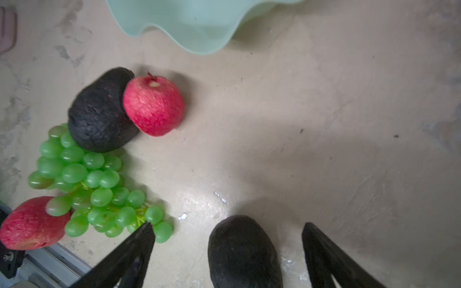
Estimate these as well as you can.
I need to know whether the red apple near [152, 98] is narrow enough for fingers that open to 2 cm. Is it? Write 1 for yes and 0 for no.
0
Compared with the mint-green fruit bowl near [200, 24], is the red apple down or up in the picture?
down
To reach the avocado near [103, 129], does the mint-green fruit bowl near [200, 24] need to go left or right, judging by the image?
left
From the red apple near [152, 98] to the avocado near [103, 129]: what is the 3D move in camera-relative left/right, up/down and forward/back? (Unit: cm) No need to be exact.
6 left, 2 down and 2 forward
